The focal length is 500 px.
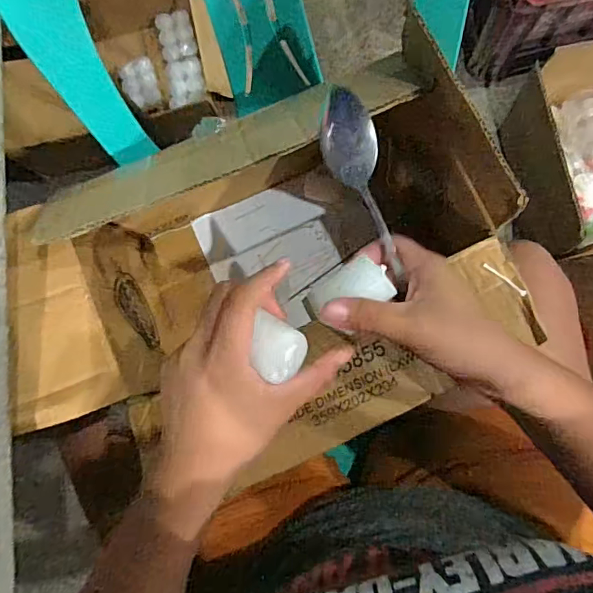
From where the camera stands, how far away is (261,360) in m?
0.304

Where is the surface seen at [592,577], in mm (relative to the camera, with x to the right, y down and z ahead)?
(139, 128, 235)

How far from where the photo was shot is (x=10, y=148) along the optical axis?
3.197 feet

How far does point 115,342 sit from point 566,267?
634 mm

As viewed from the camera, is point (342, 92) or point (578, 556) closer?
point (578, 556)

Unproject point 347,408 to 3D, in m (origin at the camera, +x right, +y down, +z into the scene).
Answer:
(0.043, 0.086, 0.407)

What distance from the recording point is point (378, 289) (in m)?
0.309

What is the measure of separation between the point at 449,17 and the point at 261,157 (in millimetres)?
220

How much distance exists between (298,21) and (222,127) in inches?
6.29

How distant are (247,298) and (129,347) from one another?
0.720 feet

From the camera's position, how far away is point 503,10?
2.572 ft

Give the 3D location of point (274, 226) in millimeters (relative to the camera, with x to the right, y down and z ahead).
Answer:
(-25, -95, 644)

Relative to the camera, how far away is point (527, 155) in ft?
2.623

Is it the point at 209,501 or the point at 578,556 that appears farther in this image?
the point at 209,501

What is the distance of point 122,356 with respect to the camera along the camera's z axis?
1.499ft

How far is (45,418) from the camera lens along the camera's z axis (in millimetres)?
418

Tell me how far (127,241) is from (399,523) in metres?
0.431

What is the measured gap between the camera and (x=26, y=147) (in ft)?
3.251

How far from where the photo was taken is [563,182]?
704 mm

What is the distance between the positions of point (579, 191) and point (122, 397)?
2.341 ft
